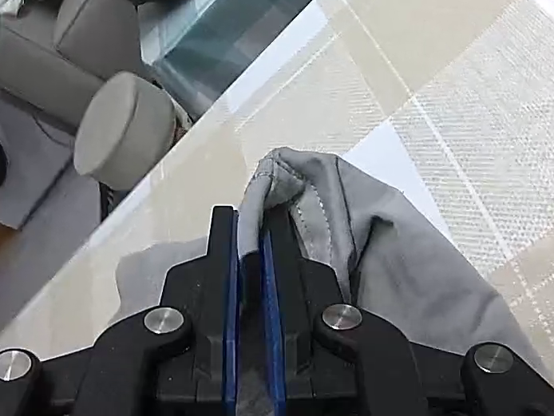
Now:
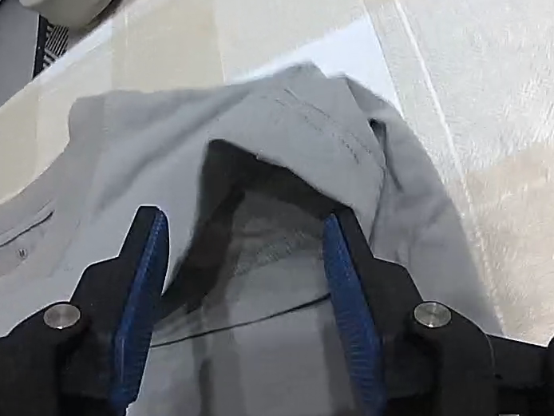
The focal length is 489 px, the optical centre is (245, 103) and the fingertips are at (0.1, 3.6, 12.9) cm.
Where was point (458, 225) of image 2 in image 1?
[509, 314]
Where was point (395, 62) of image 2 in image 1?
[422, 160]
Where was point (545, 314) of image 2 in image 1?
out of view
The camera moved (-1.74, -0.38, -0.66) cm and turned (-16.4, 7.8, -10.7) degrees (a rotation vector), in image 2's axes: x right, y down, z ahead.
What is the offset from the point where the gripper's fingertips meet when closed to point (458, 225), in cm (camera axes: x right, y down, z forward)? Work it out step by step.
In image 1: (509, 314)
Lens distortion: too large to triangulate
Estimated depth ≈ 13.8 cm
Right of the camera ≈ 6.6 cm
Down from the camera ≈ 3.8 cm
From the fingertips = (right, down, depth) - fingertips = (6.6, 3.8, 13.8) - (0.1, 3.6, 12.9) = (6.5, 0.2, 0.9) cm
Would closing now pinch that exact spot? no
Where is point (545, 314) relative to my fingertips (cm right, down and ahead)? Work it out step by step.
In image 1: out of view, so can't triangulate
Estimated depth ≈ 11.5 cm
Right of the camera ≈ 8.9 cm
Down from the camera ≈ 6.2 cm
From the fingertips = (right, down, depth) - fingertips = (8.9, 6.2, 11.5) - (0.1, 3.6, 12.9) = (8.8, 2.6, -1.4) cm
Would closing now pinch that exact spot? no
